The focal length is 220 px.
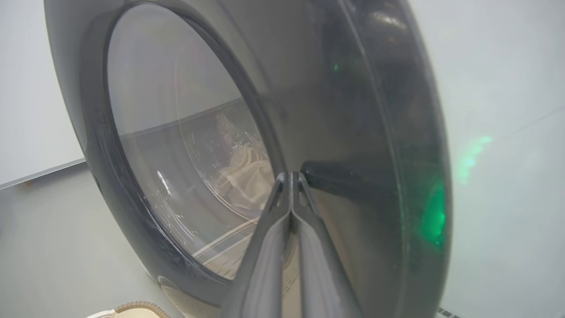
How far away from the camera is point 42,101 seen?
688 millimetres

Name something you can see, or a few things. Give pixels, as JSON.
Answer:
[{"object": "clothes", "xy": [247, 176]}, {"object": "door", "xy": [353, 110]}]
